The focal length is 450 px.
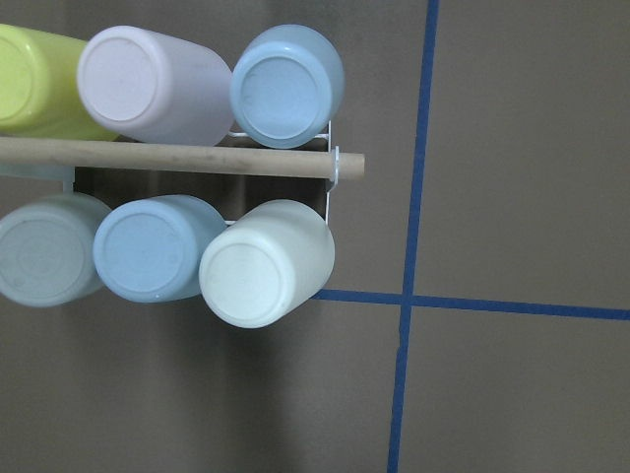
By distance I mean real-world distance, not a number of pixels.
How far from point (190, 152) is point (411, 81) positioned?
0.249 m

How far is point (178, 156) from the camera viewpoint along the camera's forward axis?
233 mm

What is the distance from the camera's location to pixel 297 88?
0.247 meters

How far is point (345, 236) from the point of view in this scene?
1.353ft

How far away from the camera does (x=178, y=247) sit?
0.251 m

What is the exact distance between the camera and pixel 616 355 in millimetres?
424

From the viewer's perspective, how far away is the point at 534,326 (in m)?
0.421

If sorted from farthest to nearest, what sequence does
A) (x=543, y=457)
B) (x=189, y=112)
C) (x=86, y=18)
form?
1. (x=543, y=457)
2. (x=86, y=18)
3. (x=189, y=112)

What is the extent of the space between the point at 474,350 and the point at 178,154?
0.323 m

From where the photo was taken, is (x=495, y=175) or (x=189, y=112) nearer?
(x=189, y=112)

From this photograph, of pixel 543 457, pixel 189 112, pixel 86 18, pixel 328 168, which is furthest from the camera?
pixel 543 457

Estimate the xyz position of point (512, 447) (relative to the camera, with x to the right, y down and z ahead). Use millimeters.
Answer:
(184, 200, 426)

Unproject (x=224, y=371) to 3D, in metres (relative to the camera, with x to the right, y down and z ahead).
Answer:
(-0.084, 0.124, 0.417)

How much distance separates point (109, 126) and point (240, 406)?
0.909 feet

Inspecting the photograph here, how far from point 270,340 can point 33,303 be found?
0.688 ft

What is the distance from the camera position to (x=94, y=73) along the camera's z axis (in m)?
0.249

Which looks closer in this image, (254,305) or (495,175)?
(254,305)

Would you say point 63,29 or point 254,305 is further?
point 63,29

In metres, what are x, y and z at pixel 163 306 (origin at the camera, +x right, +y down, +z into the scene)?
(-0.138, 0.065, 0.412)

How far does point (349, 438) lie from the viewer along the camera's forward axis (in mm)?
422

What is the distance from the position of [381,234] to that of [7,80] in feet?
0.964

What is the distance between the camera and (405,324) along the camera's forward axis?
0.418 metres

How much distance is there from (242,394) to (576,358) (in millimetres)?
312
